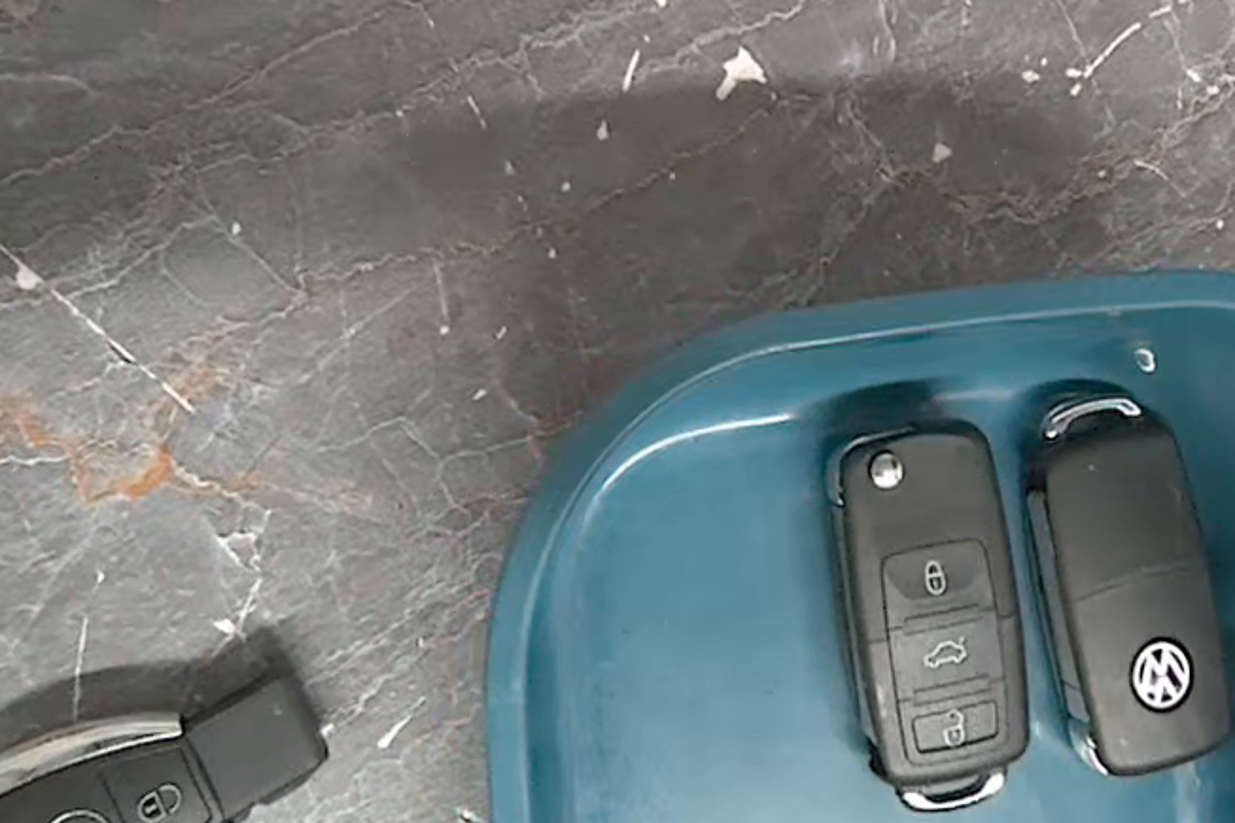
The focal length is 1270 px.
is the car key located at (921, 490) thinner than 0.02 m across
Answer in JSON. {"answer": false}
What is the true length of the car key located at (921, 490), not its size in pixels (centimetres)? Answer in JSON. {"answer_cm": 6.9}
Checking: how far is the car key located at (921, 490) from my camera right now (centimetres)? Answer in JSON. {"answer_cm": 24.1}
